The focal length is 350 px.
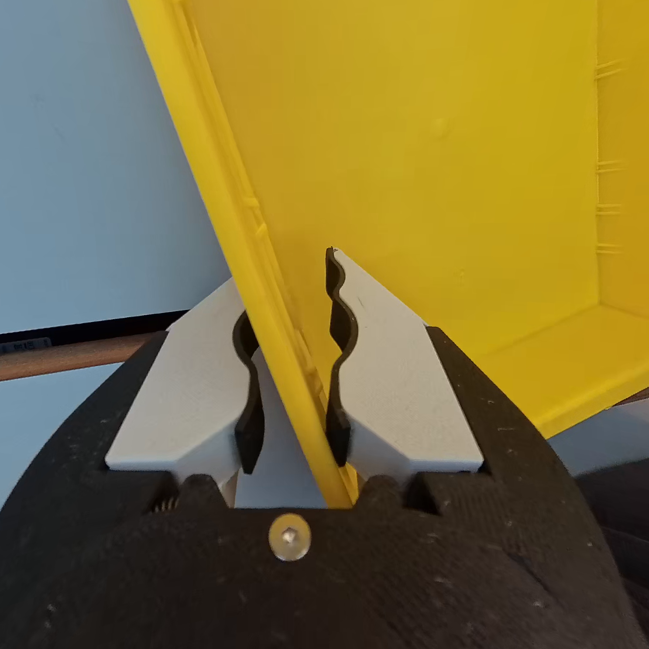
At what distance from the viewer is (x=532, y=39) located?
159 millimetres

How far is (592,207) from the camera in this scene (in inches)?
7.96

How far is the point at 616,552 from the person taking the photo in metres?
0.265

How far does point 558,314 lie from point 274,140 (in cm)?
19.2

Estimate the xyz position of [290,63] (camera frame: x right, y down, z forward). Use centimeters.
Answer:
(-1.4, -10.3, 13.0)

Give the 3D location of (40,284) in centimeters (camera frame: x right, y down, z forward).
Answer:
(-11.4, -1.6, 13.1)

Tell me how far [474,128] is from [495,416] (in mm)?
147

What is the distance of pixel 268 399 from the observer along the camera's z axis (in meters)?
0.183

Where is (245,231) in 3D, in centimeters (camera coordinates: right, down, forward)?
(-1.8, -2.1, 7.5)

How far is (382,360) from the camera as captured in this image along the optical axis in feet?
0.289

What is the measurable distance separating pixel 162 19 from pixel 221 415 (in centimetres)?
8.0

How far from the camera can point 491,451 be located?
7.1cm

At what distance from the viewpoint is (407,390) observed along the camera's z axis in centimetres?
8.1

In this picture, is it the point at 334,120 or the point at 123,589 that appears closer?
the point at 123,589

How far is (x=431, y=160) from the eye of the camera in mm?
164

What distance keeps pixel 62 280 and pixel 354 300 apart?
11.9 centimetres

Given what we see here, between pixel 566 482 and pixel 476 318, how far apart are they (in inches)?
5.72

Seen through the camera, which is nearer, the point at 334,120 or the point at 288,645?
the point at 288,645

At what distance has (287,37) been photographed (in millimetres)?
127

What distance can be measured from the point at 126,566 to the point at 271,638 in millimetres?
21
